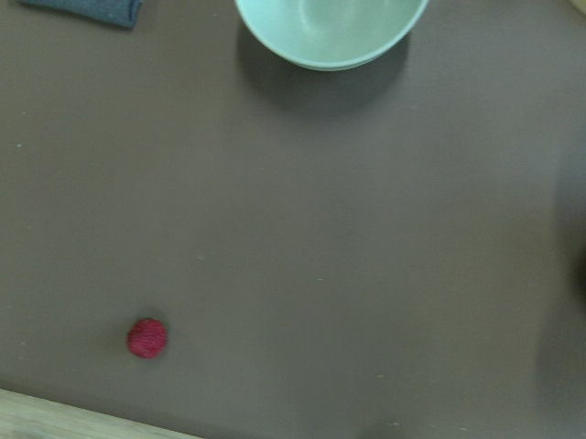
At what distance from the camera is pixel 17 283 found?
0.370m

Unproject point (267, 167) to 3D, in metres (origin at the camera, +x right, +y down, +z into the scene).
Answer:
(-0.021, -0.040, 0.334)

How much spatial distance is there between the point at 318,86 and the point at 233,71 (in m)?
0.068

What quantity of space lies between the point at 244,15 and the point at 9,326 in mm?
331

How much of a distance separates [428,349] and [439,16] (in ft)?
0.819

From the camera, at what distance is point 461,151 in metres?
0.313

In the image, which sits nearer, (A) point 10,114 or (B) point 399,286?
(B) point 399,286

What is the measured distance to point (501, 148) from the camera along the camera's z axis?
30.9cm

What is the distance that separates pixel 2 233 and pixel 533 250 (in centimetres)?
43.5

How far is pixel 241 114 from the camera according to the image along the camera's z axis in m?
0.335

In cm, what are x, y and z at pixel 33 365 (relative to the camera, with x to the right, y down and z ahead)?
(-22.9, 13.0, 37.1)

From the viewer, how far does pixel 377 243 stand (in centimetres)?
32.5

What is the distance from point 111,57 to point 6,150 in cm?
12.4

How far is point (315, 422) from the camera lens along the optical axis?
0.338 meters

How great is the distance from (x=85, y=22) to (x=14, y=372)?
0.310 meters

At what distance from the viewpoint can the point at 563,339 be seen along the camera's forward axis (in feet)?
1.014

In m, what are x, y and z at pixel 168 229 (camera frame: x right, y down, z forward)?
(-0.104, 0.009, 0.348)

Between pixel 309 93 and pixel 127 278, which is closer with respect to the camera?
pixel 309 93

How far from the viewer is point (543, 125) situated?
30.5cm

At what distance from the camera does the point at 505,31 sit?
305 millimetres

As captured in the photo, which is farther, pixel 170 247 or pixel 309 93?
pixel 170 247
